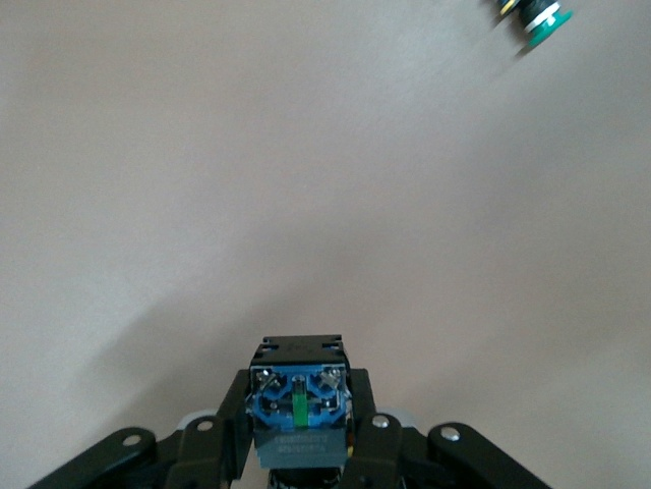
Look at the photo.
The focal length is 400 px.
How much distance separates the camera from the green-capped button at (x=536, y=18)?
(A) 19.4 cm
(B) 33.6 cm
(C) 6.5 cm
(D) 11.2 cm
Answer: (B)
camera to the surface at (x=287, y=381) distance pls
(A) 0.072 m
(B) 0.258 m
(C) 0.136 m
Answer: (C)
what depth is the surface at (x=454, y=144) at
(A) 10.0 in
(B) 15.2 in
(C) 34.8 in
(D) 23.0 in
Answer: (B)
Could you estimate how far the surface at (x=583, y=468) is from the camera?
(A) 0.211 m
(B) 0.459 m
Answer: (B)
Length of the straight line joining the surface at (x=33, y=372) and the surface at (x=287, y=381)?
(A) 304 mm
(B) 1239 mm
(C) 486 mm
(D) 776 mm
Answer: (C)
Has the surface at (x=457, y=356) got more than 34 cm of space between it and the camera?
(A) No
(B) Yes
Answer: (B)
